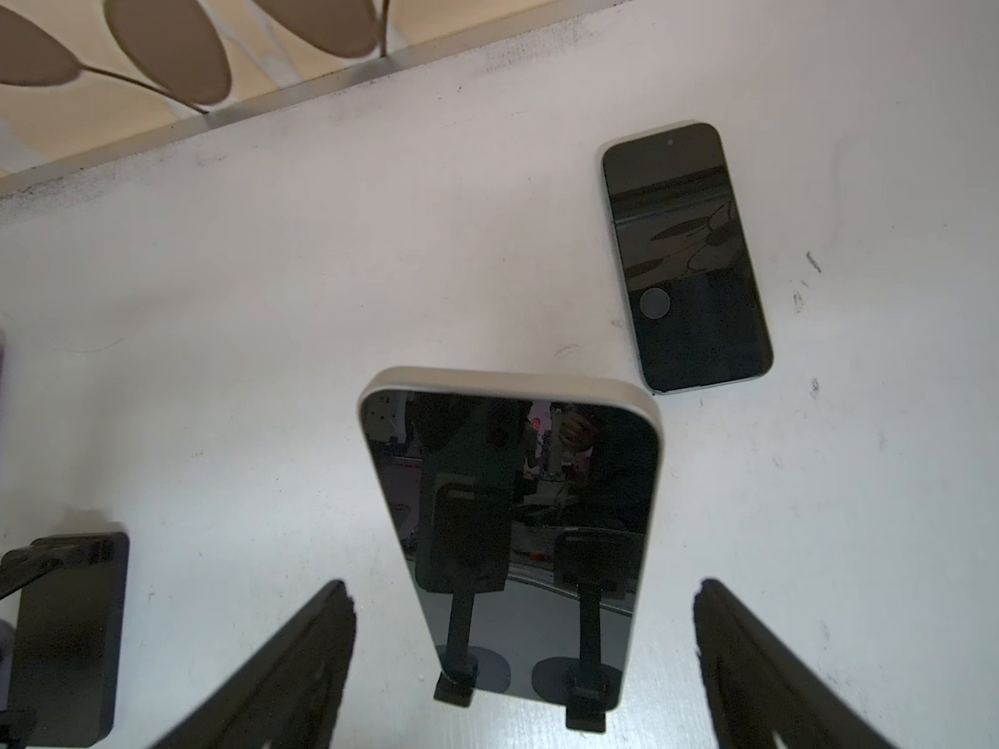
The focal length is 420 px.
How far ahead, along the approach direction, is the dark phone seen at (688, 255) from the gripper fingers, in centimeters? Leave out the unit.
19.0
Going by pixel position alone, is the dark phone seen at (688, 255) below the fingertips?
no
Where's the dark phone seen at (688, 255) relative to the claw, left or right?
right
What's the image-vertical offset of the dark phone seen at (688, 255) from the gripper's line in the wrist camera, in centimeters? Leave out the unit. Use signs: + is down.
-3.1
